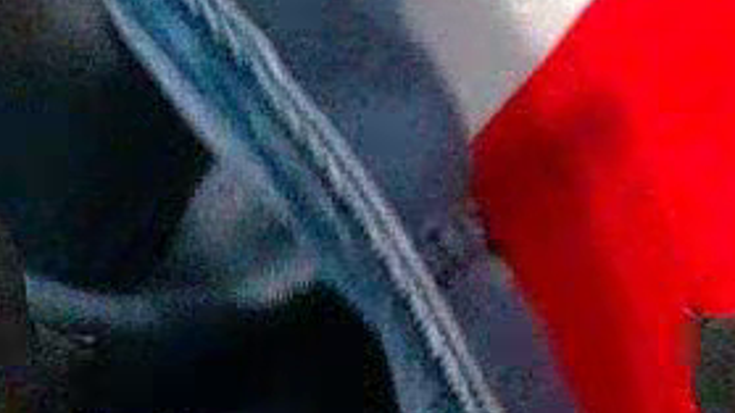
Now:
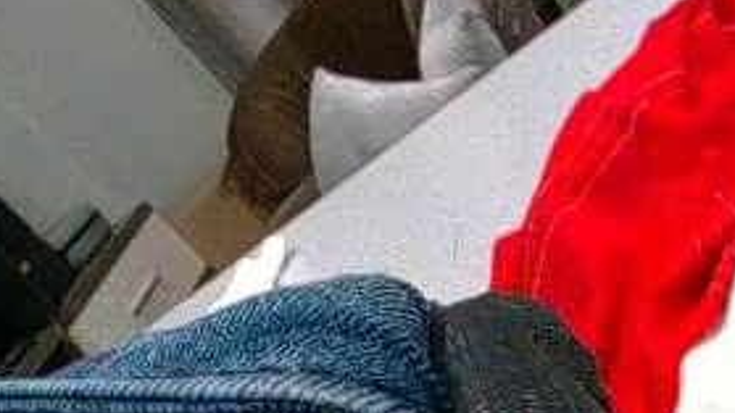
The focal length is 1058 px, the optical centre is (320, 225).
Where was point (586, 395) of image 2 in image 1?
on the gripper
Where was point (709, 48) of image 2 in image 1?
out of view
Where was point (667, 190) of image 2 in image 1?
out of view
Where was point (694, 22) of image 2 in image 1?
out of view
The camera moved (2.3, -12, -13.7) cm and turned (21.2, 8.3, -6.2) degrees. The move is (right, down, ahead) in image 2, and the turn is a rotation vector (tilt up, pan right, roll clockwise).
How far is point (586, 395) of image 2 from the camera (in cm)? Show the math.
Same point in image 1: it moves with the camera, so can't triangulate
Estimated depth ≈ 7.7 cm
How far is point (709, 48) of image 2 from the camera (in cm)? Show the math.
Same point in image 1: out of view, so can't triangulate
Estimated depth ≈ 37.4 cm
